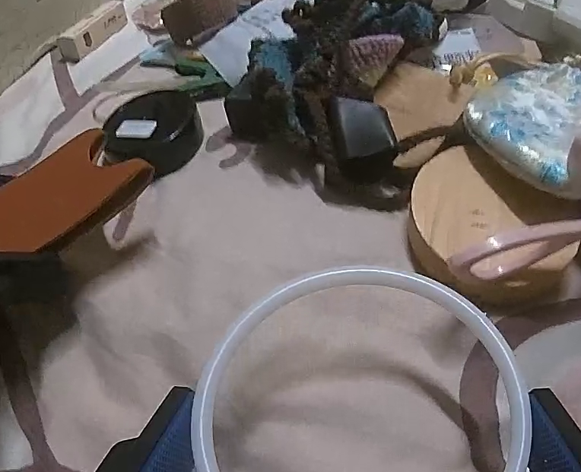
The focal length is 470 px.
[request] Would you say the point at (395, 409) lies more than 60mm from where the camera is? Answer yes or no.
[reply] Yes.
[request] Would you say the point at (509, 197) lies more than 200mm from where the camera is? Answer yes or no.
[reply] No.
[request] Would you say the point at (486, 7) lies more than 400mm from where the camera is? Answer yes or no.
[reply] No.
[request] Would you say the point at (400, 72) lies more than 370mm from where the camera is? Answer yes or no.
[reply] No.
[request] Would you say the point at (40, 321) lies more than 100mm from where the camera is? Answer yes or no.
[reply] Yes.
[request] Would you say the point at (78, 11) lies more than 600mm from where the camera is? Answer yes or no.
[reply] No.
